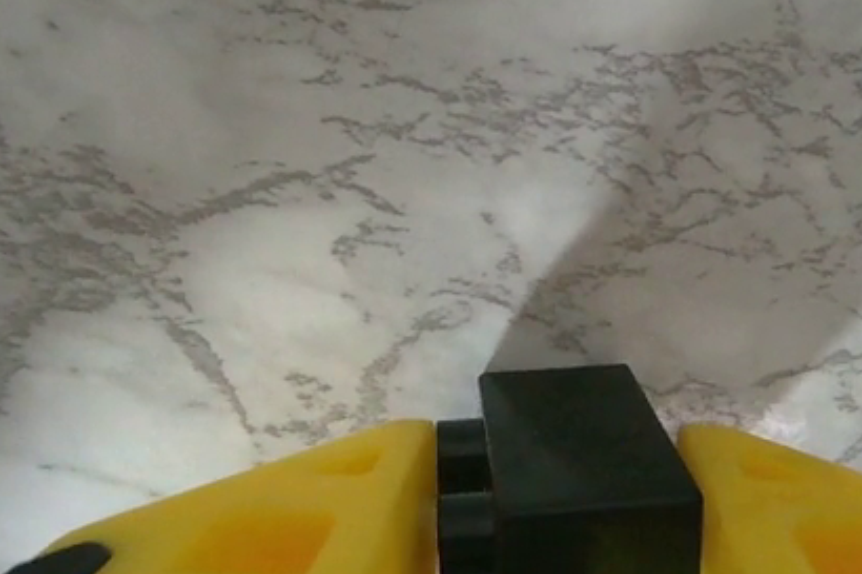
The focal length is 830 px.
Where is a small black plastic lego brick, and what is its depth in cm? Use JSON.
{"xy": [598, 499], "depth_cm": 7.4}
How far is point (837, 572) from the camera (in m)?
0.071
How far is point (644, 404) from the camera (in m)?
0.093
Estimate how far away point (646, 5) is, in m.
0.097
